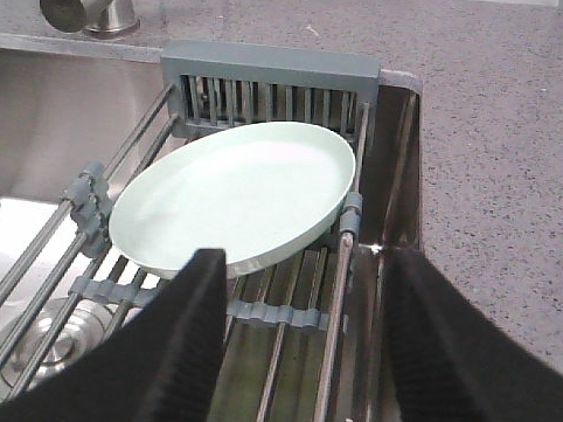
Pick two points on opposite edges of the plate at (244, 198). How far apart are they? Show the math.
Physical size ≈ 17.5 cm
Opposite edges: (115, 245), (354, 158)
Size in the image = √((354 - 115)² + (245 - 158)²) = 254 px
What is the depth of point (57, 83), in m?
0.56
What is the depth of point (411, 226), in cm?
36.9
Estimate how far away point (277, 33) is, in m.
0.56
